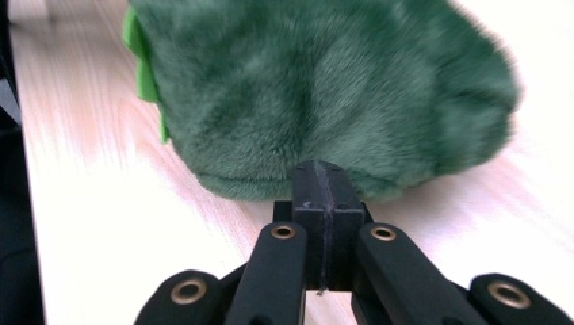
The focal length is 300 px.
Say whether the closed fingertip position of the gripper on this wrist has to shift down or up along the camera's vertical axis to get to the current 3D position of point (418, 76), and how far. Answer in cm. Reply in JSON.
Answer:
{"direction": "up", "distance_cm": 4.1}

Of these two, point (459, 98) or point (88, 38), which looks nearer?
point (459, 98)

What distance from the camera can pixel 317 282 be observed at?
78mm

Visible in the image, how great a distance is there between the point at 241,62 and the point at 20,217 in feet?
0.84

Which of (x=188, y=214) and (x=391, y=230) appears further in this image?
(x=188, y=214)

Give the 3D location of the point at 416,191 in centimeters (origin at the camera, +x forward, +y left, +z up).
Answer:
(14.0, -6.2, -1.4)

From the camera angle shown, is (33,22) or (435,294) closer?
(435,294)

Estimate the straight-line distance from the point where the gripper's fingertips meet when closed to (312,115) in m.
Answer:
0.03

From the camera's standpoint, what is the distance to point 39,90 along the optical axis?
225 mm

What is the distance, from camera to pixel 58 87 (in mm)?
222

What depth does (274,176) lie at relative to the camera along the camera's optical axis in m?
0.12

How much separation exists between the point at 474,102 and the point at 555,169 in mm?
60

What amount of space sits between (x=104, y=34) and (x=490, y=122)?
0.28 m

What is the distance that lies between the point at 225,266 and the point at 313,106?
83mm

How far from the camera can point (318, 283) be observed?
78 mm

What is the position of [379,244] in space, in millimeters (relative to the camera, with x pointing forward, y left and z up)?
(65, -21, -18)

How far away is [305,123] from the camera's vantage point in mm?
120

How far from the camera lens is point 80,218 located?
0.16 m

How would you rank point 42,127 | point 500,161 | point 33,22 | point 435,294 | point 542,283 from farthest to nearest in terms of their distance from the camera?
point 33,22 → point 42,127 → point 500,161 → point 542,283 → point 435,294

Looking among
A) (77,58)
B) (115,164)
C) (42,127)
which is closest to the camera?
(115,164)

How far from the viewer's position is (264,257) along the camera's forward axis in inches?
2.41

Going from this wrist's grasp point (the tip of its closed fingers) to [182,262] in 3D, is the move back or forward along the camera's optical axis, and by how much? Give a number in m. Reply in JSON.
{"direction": "forward", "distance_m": 0.028}

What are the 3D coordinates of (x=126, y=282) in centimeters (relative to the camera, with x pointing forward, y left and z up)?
(14.0, 7.7, -5.8)

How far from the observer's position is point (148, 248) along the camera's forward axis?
147mm

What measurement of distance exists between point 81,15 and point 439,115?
0.31 meters

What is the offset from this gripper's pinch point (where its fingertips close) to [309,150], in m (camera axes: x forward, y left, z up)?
(0.004, 0.000, 0.011)

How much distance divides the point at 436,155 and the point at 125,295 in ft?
0.50
